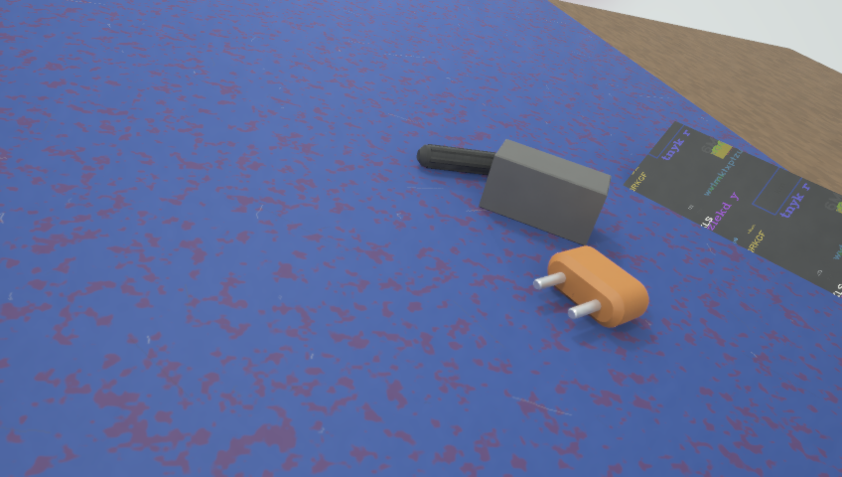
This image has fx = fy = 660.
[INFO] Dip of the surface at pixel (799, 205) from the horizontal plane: 37 degrees
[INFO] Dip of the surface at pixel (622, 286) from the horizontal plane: 4 degrees
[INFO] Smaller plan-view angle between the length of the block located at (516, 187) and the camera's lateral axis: 19 degrees
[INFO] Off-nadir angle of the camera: 59 degrees
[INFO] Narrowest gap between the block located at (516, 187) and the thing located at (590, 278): 3 centimeters
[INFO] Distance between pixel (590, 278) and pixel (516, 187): 7 centimeters
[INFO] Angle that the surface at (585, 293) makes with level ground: 90 degrees
